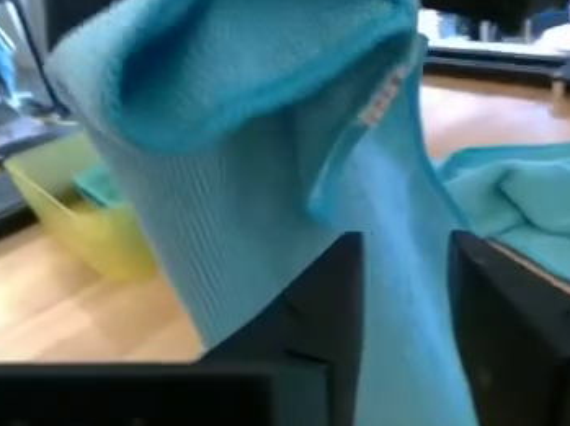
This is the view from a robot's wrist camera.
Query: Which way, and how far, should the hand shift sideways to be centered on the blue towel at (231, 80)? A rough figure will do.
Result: left 34 mm
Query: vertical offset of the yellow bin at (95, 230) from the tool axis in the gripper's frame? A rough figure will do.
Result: down 112 mm
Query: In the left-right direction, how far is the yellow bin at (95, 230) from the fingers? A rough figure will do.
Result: left 189 mm
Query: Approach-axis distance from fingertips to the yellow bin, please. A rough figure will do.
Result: 235 mm
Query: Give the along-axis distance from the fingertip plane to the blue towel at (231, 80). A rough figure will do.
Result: 8 mm
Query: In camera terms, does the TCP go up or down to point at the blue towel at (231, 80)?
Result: up
